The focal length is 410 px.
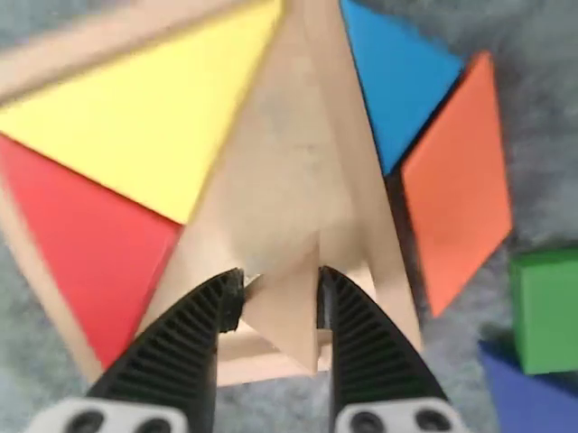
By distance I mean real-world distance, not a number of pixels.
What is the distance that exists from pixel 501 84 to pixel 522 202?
34 mm

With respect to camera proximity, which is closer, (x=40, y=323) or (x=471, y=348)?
(x=471, y=348)

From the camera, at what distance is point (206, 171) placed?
12.3 centimetres

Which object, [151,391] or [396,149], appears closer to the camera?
[151,391]

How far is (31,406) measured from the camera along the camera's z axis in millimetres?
179

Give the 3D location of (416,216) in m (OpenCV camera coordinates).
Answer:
(0.033, 0.000, 0.114)

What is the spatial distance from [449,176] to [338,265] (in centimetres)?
4.3

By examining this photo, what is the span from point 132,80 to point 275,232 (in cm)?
6.1

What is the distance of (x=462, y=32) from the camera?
0.344ft

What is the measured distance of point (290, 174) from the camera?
0.123 metres

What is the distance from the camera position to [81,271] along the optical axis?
0.138m

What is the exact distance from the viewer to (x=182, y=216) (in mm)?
126

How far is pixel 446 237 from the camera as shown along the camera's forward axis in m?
0.115

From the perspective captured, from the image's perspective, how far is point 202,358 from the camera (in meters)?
0.089

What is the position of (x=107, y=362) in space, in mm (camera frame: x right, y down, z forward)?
(-70, 53, 150)

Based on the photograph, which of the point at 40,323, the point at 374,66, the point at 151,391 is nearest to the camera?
the point at 151,391

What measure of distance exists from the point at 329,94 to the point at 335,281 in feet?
0.169

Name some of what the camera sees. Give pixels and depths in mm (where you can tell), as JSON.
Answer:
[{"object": "green square", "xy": [546, 307], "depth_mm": 114}, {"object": "dark blue triangle", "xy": [533, 393], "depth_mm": 125}, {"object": "orange parallelogram", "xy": [456, 185], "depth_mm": 110}, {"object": "pale triangle", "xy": [281, 316]}]
